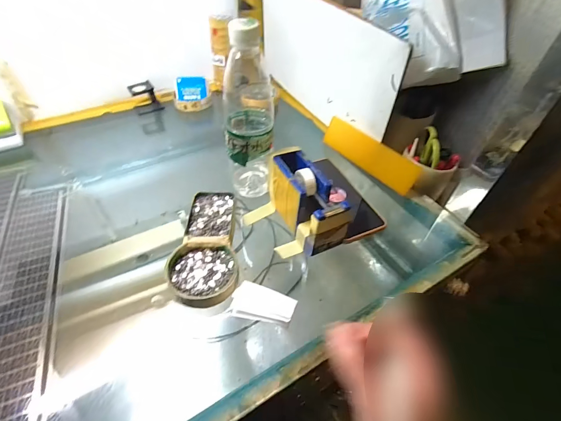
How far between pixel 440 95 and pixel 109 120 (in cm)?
65.7

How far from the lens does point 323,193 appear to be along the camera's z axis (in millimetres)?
357

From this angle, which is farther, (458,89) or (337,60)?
(337,60)

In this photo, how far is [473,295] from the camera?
1.145 m

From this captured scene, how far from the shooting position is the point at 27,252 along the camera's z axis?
0.372m

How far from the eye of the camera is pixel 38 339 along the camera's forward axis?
0.992 ft

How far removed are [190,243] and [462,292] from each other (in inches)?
13.53

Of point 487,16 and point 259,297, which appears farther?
point 487,16

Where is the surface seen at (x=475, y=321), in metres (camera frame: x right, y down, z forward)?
(0.766, 0.438, 1.162)

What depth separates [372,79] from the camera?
453 mm

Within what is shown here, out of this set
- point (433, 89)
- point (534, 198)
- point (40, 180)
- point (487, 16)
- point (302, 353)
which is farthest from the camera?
point (40, 180)

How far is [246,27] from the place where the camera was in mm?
295

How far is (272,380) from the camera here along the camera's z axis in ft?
0.947

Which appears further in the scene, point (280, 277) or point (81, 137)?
point (81, 137)

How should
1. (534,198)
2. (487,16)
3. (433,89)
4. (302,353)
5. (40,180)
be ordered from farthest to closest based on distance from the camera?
(40,180), (433,89), (534,198), (487,16), (302,353)

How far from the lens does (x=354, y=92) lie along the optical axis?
508mm

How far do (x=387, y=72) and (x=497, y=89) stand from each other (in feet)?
0.501

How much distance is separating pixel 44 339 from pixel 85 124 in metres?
0.478

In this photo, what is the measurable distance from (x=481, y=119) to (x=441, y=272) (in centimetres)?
24.5

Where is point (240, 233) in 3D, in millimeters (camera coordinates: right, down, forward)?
(-84, 47, 615)

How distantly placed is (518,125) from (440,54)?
14.7 centimetres

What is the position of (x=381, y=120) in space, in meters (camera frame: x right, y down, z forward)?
(0.158, -0.141, 0.461)

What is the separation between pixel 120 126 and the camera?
678mm
